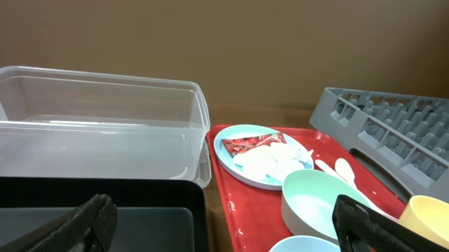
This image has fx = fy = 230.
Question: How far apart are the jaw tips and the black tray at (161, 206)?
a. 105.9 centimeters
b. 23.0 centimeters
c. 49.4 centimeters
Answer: b. 23.0 centimeters

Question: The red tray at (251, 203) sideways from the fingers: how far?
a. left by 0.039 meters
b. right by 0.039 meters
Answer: b. right by 0.039 meters

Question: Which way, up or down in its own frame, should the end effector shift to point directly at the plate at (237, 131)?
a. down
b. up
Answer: a. down

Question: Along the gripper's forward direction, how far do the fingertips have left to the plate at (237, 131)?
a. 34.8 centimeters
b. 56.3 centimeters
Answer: a. 34.8 centimeters

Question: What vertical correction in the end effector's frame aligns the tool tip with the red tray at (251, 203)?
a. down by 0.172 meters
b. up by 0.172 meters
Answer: a. down by 0.172 meters

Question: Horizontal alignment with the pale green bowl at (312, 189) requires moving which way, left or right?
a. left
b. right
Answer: b. right

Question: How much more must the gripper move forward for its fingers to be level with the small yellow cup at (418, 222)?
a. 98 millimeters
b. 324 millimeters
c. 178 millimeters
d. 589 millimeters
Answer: a. 98 millimeters

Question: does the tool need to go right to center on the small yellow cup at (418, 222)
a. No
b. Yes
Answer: b. Yes

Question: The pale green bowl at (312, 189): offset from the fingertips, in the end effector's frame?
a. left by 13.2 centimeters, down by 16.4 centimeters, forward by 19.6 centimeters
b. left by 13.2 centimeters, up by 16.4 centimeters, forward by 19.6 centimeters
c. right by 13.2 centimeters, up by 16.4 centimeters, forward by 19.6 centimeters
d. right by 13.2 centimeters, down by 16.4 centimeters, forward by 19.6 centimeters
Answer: d. right by 13.2 centimeters, down by 16.4 centimeters, forward by 19.6 centimeters

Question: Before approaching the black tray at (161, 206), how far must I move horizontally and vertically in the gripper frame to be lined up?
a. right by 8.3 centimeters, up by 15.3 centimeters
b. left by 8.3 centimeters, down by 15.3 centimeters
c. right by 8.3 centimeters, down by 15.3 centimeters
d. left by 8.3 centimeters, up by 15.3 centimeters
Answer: b. left by 8.3 centimeters, down by 15.3 centimeters

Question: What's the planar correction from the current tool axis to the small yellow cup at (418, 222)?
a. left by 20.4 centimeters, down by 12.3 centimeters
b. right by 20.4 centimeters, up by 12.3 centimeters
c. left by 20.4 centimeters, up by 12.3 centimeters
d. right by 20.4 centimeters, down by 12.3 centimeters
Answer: d. right by 20.4 centimeters, down by 12.3 centimeters

